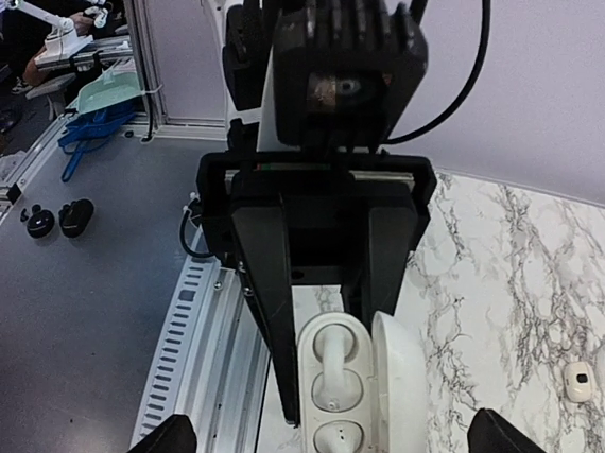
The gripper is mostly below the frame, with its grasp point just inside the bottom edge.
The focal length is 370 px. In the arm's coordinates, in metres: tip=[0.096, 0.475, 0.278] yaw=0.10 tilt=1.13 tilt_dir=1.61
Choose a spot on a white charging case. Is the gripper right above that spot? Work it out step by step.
White charging case: pixel (387, 361)
Where the gripper would land: (332, 441)
Gap right in the picture ≈ 0.013 m
Gap up in the picture ≈ 0.018 m
Picture right, in the arm's axes = (cos(yaw), sin(yaw)) = (cos(0.10), sin(0.10)) = (0.995, 0.100)
Picture up, in the arm's axes = (-sin(yaw), cos(yaw)) = (-0.100, 0.995)
Move = gap right × picture right + gap up × picture up = 0.013 × (0.995, 0.100) + 0.018 × (-0.100, 0.995) = (0.011, 0.019) m
Target = tip + move = (0.096, 0.475) + (0.011, 0.019) = (0.107, 0.494) m
Distance to move = √(0.011² + 0.019²) = 0.022 m
Lined up (within 0.02 m)? 0.022 ≥ 0.02, so no
